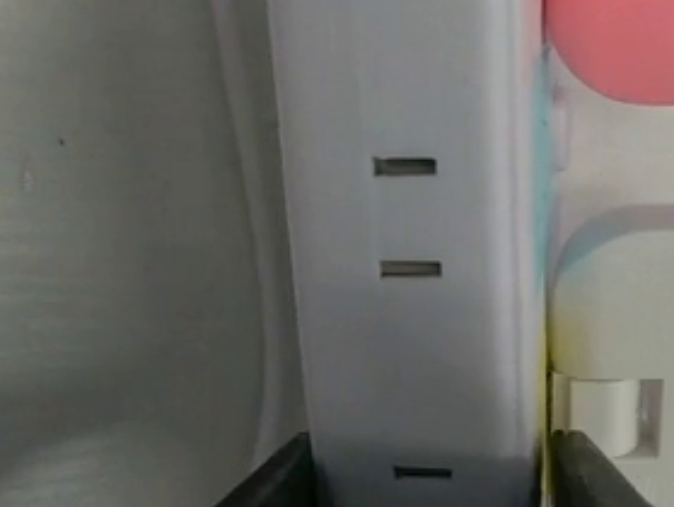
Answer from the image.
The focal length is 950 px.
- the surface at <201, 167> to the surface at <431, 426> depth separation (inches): 1.7
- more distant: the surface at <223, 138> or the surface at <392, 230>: surface at <223, 138>
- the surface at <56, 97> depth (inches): 5.9
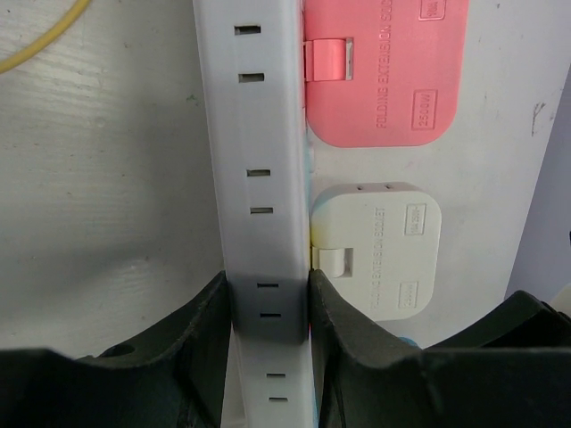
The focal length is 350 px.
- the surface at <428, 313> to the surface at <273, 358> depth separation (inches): 10.1
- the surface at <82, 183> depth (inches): 5.5
